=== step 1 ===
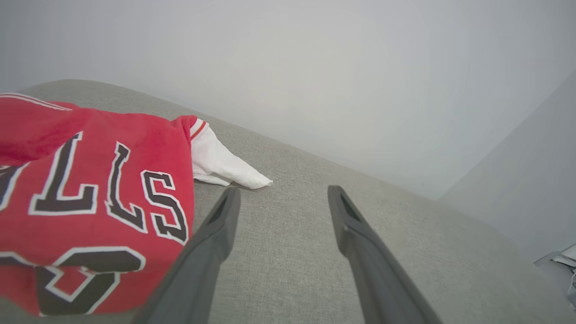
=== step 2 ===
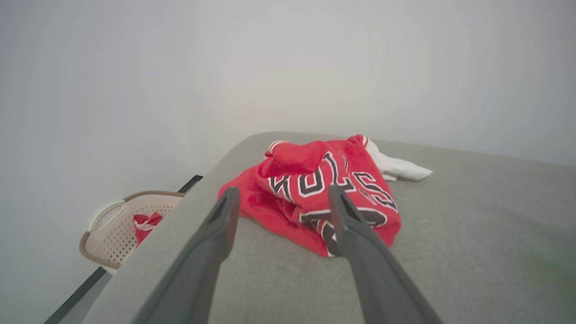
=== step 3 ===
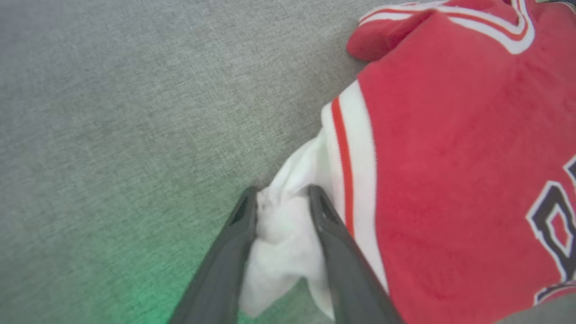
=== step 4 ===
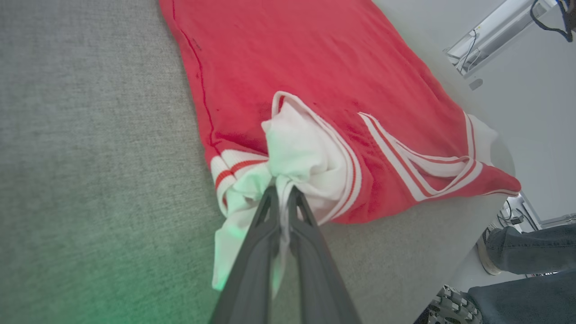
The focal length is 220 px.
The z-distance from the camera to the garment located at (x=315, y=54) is 197mm.
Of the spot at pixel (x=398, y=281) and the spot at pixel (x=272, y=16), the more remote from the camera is the spot at pixel (x=272, y=16).
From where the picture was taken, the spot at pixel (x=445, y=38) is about 1224mm away.
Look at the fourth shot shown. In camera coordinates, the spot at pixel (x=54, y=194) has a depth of 83mm.
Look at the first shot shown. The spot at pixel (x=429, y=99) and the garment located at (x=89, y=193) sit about 673mm from each other.
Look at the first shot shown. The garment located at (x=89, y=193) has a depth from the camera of 127mm.
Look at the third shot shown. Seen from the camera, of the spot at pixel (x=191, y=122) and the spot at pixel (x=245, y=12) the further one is the spot at pixel (x=245, y=12).
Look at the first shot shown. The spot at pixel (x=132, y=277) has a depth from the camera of 139mm.
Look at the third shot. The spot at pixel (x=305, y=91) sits 124mm from the camera.
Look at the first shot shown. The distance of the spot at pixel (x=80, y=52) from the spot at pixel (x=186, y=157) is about 520mm.
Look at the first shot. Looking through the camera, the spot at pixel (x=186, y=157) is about 214mm away.
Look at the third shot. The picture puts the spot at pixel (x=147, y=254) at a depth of 91mm.
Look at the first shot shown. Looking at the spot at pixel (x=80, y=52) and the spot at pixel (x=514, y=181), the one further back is the spot at pixel (x=514, y=181).
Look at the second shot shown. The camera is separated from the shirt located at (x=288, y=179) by 236mm.
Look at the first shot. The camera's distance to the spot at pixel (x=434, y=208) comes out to 469mm.
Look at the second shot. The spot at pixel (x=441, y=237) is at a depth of 258mm.
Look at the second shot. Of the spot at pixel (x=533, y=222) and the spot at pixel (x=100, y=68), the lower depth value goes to the spot at pixel (x=533, y=222).
